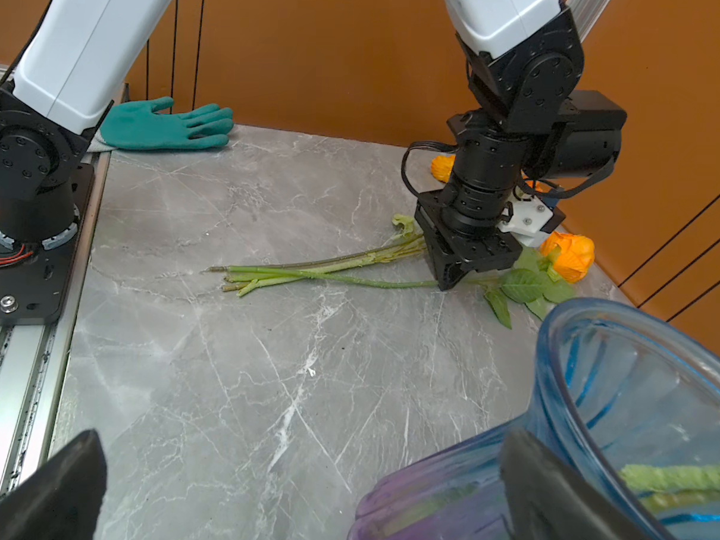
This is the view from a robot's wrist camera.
[request] Along the gripper's pointing direction, would the vase at pixel column 670, row 456 lie beyond a 0.03 m advance?
[reply] yes
[request] Is the tool tip left of the vase at pixel column 670, row 456?
[reply] yes
